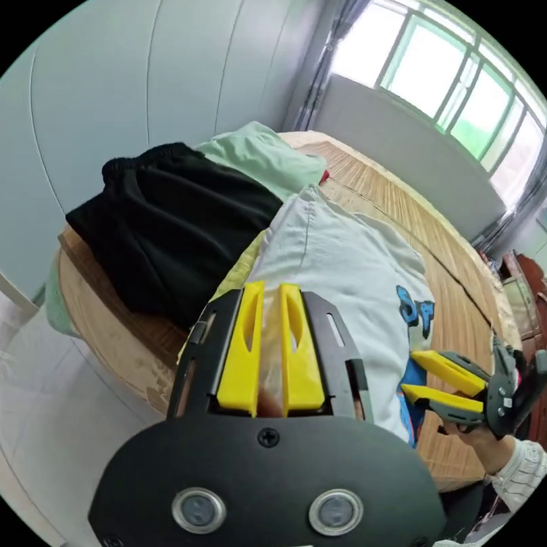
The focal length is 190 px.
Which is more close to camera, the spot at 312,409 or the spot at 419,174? I'd say the spot at 312,409.
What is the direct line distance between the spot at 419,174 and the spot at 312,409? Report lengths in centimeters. Around 316.1 cm.
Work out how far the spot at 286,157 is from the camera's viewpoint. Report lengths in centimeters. Looks like 62.2 cm.
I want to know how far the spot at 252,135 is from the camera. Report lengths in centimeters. It's 61.8 cm away.
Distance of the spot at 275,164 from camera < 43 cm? no
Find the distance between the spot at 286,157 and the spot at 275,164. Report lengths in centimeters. Close to 10.0 cm.
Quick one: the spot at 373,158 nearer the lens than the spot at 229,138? no
